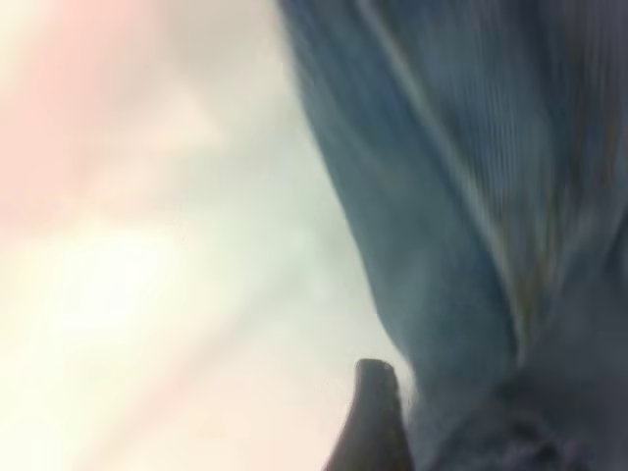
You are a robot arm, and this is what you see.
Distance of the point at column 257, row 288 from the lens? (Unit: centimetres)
The point at column 257, row 288 lies at roughly 24.8 centimetres from the camera.

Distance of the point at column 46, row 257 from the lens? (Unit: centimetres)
The point at column 46, row 257 lies at roughly 26.6 centimetres from the camera.

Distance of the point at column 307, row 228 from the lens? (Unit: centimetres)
The point at column 307, row 228 lies at roughly 25.4 centimetres from the camera.

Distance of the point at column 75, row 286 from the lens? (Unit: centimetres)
The point at column 75, row 286 lies at roughly 25.9 centimetres from the camera.

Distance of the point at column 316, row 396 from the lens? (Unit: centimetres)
The point at column 316, row 396 lies at roughly 23.0 centimetres from the camera.

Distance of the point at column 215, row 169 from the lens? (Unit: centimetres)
The point at column 215, row 169 lies at roughly 26.2 centimetres from the camera.

